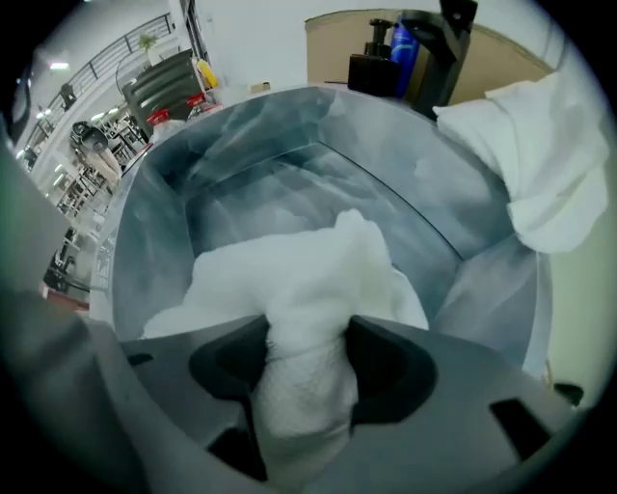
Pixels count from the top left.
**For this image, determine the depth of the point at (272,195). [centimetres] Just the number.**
24.2

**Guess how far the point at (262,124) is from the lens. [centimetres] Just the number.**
21.9

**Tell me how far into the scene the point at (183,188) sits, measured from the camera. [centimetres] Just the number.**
21.8

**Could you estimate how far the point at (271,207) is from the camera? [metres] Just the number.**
0.232

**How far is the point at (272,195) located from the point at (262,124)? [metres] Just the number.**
0.140

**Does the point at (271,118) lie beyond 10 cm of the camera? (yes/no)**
Yes

